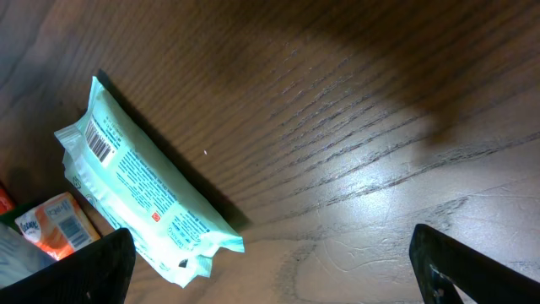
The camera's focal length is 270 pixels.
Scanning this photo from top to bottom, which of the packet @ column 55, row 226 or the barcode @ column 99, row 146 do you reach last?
the packet
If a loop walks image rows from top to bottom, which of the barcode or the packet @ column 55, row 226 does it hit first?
the barcode
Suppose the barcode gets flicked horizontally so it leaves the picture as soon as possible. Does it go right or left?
left
